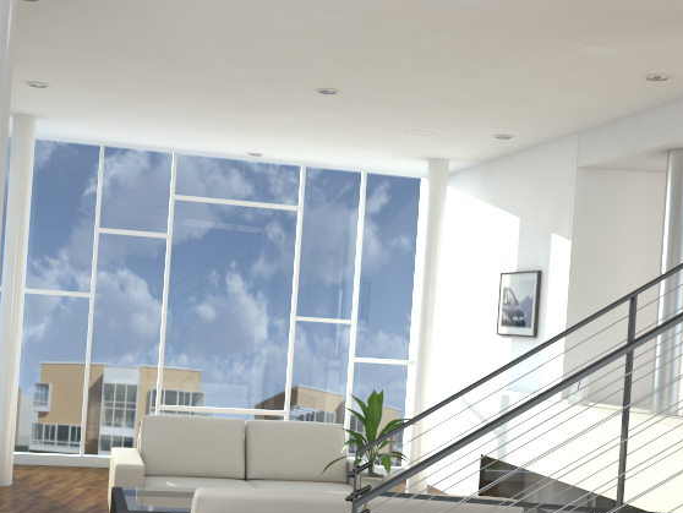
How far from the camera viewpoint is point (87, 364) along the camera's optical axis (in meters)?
8.03

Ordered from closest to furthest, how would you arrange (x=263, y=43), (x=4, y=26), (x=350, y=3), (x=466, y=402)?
(x=4, y=26), (x=350, y=3), (x=263, y=43), (x=466, y=402)

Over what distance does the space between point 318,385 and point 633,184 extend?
10.3ft

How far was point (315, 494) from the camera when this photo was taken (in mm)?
3958

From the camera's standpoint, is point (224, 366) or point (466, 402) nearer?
point (466, 402)

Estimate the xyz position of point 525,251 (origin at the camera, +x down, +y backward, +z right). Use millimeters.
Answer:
(-28, -7015, 1178)

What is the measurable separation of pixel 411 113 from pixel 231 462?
90.9 inches

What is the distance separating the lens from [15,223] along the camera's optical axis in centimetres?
695

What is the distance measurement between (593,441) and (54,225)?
14.7 feet

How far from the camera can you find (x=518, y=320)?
275 inches

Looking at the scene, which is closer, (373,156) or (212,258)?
(373,156)

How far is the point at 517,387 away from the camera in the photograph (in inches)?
274

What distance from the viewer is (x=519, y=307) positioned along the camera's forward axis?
22.9ft

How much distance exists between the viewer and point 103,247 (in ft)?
26.7

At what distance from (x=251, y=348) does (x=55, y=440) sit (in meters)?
1.63

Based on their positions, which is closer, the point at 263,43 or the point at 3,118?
the point at 3,118

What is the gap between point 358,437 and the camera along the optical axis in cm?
548

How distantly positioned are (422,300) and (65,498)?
280cm

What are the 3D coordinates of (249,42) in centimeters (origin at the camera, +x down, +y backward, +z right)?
(-94, -484, -41)

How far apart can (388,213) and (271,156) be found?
1163 mm

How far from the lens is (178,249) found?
27.1 feet

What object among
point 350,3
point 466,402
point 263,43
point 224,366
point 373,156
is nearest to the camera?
point 350,3

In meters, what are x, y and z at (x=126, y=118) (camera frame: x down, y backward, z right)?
(-0.88, -6.91, -1.37)
